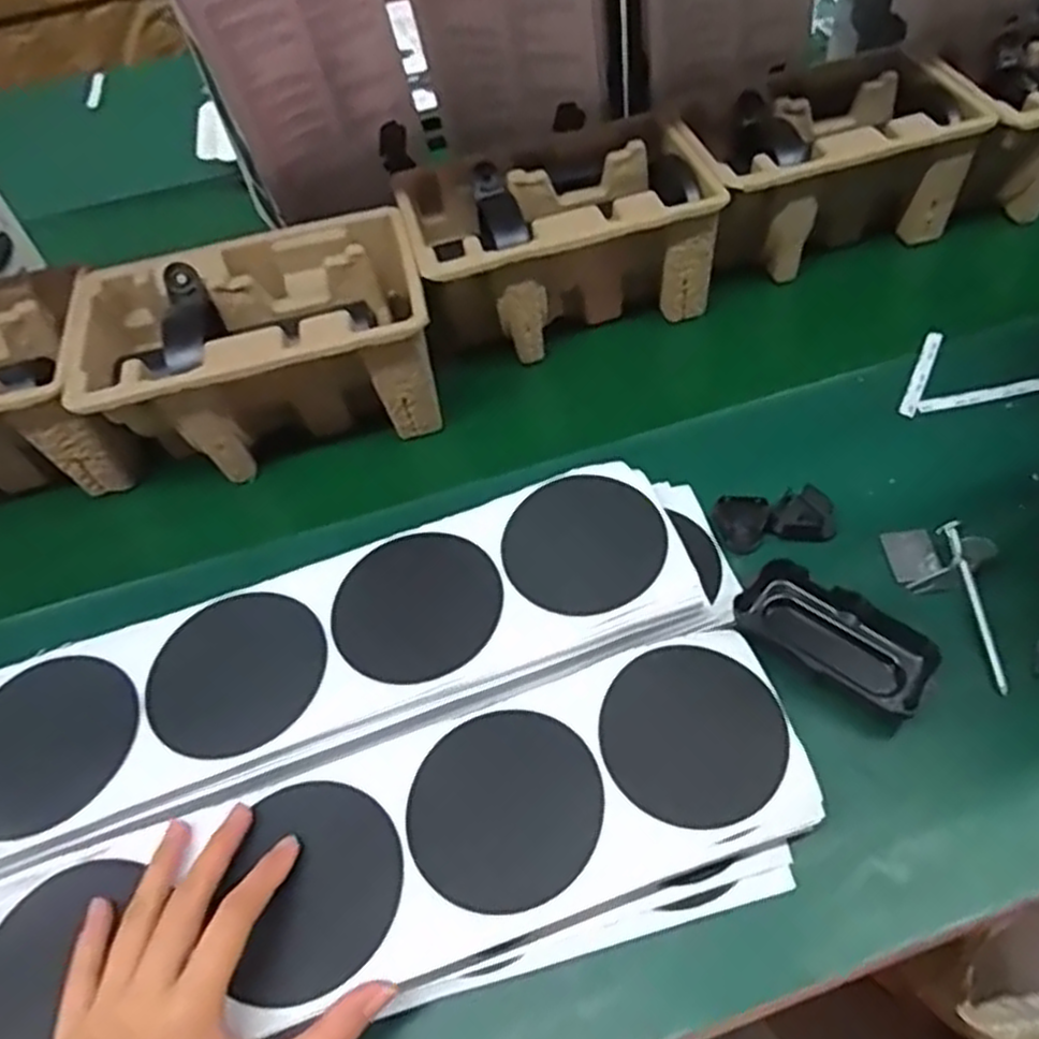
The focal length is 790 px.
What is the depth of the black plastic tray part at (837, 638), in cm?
44.7
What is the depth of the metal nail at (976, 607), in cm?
45.6
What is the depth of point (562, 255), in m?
0.577
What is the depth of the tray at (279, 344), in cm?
57.2
